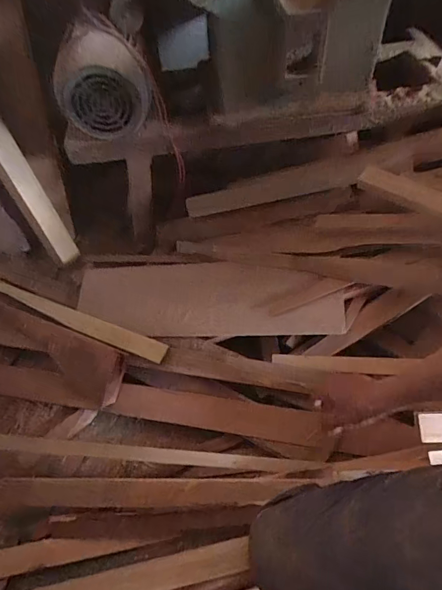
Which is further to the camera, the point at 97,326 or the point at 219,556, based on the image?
the point at 97,326

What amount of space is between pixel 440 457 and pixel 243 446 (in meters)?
0.32

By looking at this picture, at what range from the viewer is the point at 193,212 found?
0.91m

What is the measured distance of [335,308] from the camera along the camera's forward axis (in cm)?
76.3

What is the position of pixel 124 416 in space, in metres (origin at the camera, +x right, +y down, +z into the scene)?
(-0.192, 0.240, 0.772)

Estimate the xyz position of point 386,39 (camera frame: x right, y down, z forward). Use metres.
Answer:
(0.372, -0.572, 0.877)

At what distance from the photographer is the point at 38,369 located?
836mm

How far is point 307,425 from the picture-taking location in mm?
702

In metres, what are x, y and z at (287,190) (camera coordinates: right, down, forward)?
(0.143, -0.224, 0.844)

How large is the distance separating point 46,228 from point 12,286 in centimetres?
17.1

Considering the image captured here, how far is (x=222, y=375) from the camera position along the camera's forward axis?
2.489 feet

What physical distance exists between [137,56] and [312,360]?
0.65 meters

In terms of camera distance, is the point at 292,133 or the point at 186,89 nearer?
the point at 292,133

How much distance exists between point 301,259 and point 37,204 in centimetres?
63.8

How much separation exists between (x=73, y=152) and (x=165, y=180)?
7.82 inches

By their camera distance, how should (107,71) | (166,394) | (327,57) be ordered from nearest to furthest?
(107,71) < (166,394) < (327,57)

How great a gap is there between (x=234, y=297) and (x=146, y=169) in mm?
342

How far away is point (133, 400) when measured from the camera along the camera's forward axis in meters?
0.78

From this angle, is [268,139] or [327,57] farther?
[327,57]

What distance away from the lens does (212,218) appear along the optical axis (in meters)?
0.90

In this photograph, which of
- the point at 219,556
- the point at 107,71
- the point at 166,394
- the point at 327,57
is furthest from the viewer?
the point at 327,57

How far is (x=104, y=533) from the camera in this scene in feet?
2.16

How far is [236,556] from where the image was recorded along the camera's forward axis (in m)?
0.60
